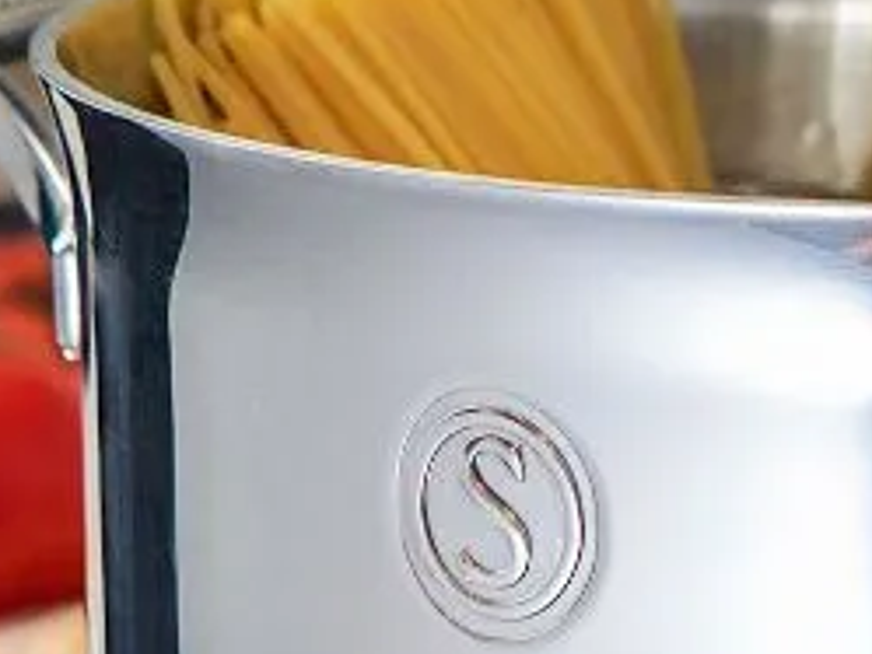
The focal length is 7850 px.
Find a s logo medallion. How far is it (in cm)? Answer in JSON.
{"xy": [495, 515], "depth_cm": 95.9}
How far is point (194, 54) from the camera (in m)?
1.086
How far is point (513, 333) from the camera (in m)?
0.958
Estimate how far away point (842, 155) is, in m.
1.192
